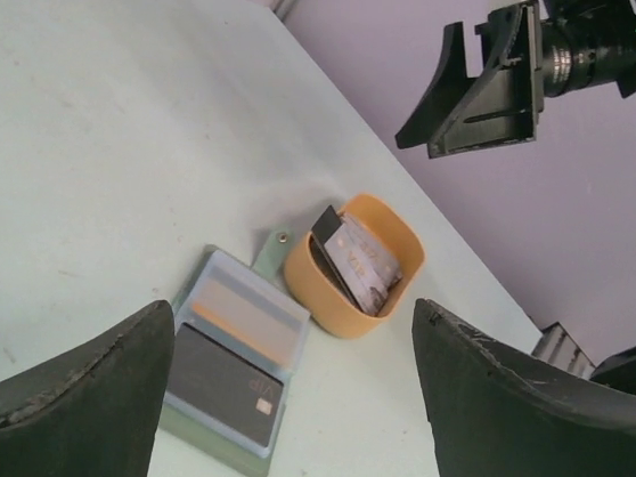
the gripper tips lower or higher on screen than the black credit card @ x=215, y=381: Higher
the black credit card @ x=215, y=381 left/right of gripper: Left
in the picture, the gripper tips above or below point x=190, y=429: Above
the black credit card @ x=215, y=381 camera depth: 0.318 meters
